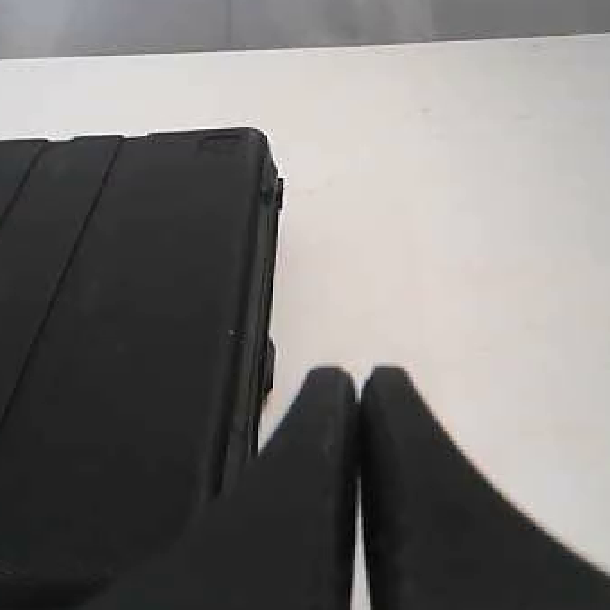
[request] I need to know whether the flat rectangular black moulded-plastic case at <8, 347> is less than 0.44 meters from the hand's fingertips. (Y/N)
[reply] Y
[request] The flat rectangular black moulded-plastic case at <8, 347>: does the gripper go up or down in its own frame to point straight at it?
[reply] down
